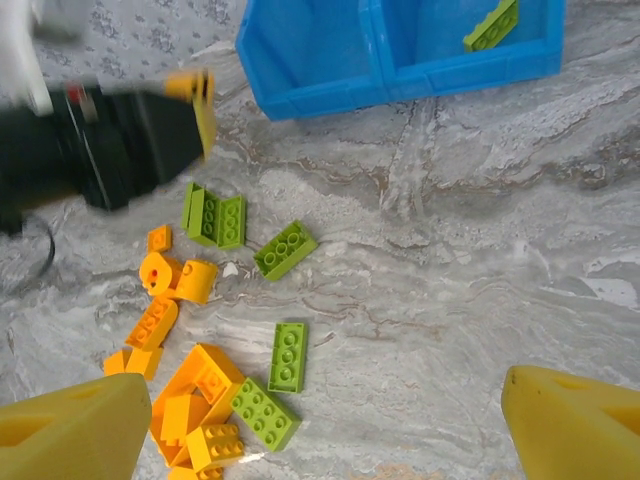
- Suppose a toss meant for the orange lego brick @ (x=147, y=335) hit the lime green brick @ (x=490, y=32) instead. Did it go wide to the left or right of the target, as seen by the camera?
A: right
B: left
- A
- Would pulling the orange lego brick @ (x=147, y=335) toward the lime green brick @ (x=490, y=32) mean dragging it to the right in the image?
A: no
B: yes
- B
